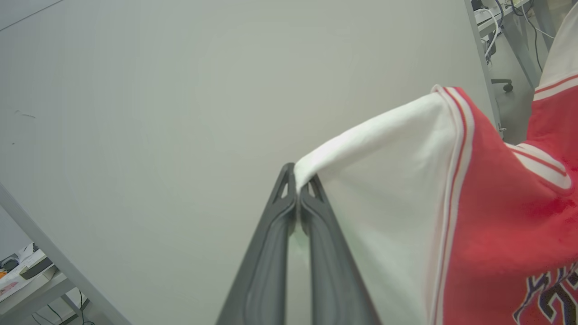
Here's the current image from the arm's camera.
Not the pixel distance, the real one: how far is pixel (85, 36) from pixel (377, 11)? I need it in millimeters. Straight line: 540 millimeters.
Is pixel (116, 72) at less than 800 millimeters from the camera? yes
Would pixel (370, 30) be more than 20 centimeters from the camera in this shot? yes
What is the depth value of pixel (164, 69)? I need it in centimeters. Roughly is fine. Looks like 37 centimeters.
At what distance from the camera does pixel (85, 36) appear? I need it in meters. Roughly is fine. Looks like 0.34 meters.
